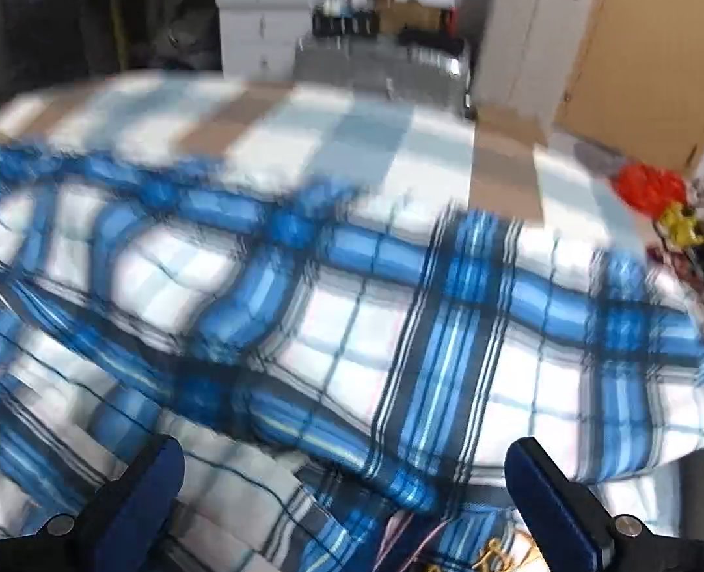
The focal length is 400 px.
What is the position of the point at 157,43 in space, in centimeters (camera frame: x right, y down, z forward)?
(-72.5, -93.9, 119.3)

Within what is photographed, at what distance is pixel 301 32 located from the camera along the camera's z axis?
108.1 centimetres

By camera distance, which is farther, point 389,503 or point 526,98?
point 526,98

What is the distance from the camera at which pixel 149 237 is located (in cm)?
17.8

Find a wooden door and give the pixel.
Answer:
(673, 23)

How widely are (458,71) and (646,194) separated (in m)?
0.794

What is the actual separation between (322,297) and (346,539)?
0.311 ft

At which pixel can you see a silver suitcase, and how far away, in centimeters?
[387,62], 88.2 centimeters

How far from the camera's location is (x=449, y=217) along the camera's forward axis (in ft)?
0.638

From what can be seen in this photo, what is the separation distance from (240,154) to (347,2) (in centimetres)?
89.8

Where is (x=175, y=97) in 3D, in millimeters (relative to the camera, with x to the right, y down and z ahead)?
(-176, -195, 348)

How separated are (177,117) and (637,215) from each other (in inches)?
53.24

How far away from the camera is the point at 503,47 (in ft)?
3.127

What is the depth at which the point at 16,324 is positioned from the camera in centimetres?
15.5

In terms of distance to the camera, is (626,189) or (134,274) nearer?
(134,274)

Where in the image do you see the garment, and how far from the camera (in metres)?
(465,328), 0.159 metres

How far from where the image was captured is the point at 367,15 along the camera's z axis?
0.836m

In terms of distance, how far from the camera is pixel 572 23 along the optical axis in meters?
0.819

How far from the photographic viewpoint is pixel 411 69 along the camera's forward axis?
882 mm

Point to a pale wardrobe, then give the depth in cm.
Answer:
(537, 3), 81.8 cm

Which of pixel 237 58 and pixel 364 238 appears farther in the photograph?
pixel 237 58
